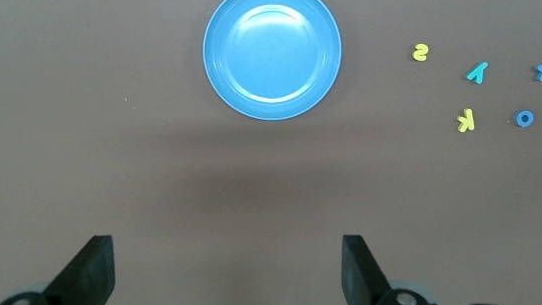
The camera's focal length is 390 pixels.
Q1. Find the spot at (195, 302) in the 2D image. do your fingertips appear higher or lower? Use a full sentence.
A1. In the 2D image, the fingertips appear higher than the spot at (195, 302).

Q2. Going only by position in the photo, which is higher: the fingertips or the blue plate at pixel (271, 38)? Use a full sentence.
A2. In the photo, the blue plate at pixel (271, 38) appears higher than the fingertips.

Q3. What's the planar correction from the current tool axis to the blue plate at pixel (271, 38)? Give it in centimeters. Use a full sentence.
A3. To center the blue plate at pixel (271, 38) on the tool axis, the gripper moves 3.6 centimeters right and 11.2 centimeters up.

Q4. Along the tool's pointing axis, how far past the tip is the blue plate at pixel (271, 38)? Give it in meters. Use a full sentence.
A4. In the pointing direction, the distance still to close between the jaws and the blue plate at pixel (271, 38) is 0.415 meters.

